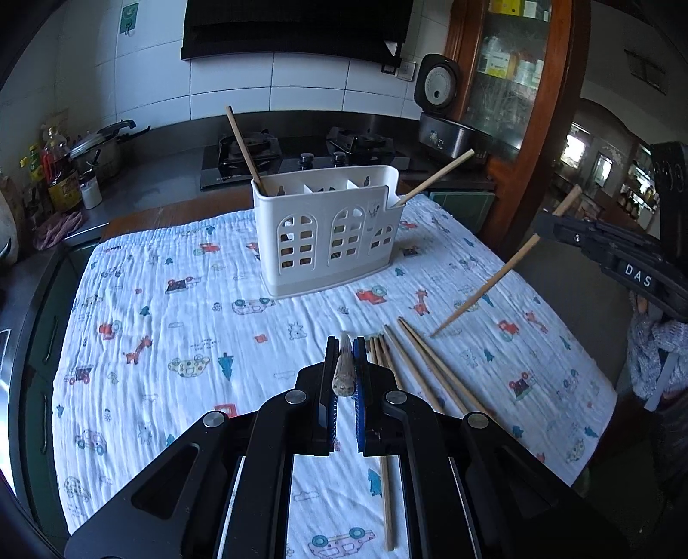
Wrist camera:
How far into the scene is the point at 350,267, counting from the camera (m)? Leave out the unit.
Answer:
0.361
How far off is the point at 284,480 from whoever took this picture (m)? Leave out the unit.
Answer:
0.044
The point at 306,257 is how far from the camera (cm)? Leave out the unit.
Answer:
31.3
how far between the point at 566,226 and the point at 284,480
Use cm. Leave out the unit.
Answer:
21.4
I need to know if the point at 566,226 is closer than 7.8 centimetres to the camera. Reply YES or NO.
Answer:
NO
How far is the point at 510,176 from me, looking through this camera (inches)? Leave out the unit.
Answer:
36.7
